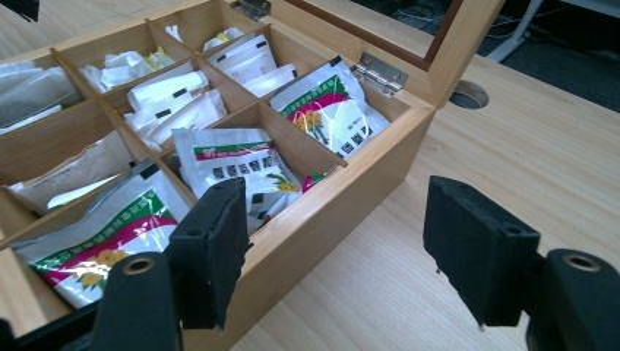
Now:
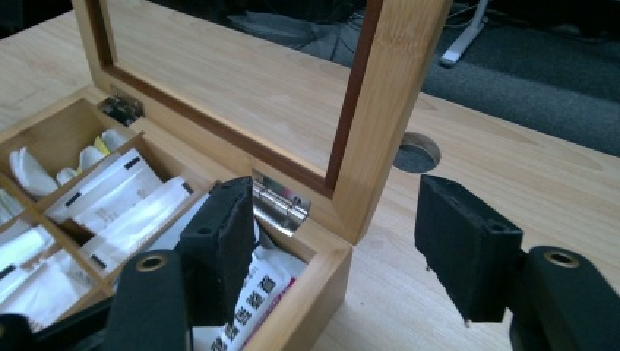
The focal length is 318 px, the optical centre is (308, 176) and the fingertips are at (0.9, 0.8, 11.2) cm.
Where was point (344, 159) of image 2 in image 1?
[443, 42]
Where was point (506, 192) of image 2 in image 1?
[542, 132]
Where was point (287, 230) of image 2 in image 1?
[386, 94]
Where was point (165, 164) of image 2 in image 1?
[281, 53]
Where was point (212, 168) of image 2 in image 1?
[328, 52]
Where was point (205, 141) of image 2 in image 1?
[324, 32]
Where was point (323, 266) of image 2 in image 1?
[415, 115]
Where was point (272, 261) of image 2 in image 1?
[370, 117]
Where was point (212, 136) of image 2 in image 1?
[332, 27]
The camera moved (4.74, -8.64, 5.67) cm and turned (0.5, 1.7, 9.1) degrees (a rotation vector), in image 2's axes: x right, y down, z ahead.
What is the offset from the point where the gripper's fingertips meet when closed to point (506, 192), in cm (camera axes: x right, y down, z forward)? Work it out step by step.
Same point in image 1: (542, 132)
Lens distortion: small
With the camera's turn undone = (542, 132) rotated by (-0.5, -1.7, -9.1) degrees = (518, 101)
Disparity in y = 101 - 192 = -91 px
Pixels from centre = 101 - 176 = -75 px
Depth = (focal length * move down - pixels from centre * move ahead) / disparity = (318 * (-8.64) - (-75) * 5.67) / (-91) = (-2747.52 - (-425.25)) / (-91) = -2322.27 / (-91) = 25.5 cm
Right of the camera = (x - centre x) * depth / focal length = (506 - 308) * 25.5 / 318 = 15.9 cm
Down from the camera = (y - centre y) * depth / focal length = (192 - 176) * 25.5 / 318 = 1.3 cm
Offset = (right, down, depth) - fingertips = (15.9, 1.3, 25.5) - (0.9, 0.8, 11.2) = (15.0, 0.5, 14.3) cm
Between the fingers? no
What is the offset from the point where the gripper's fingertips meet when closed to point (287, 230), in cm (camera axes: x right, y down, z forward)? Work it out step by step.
Same point in image 1: (386, 94)
Lens distortion: small
With the camera's turn undone = (386, 94) rotated by (-0.5, -1.7, -9.1) degrees = (362, 87)
Disparity in y = 87 - 230 = -143 px
Pixels from centre = 87 - 176 = -89 px
Depth = (focal length * move down - pixels from centre * move ahead) / disparity = (318 * (-8.64) - (-89) * 5.67) / (-143) = (-2747.52 - (-504.63)) / (-143) = -2242.89 / (-143) = 15.7 cm
Right of the camera = (x - centre x) * depth / focal length = (287 - 308) * 15.7 / 318 = -1.0 cm
Down from the camera = (y - centre y) * depth / focal length = (230 - 176) * 15.7 / 318 = 2.7 cm
Offset = (right, down, depth) - fingertips = (-1.0, 2.7, 15.7) - (0.9, 0.8, 11.2) = (-1.9, 1.9, 4.5) cm
Between the fingers? no
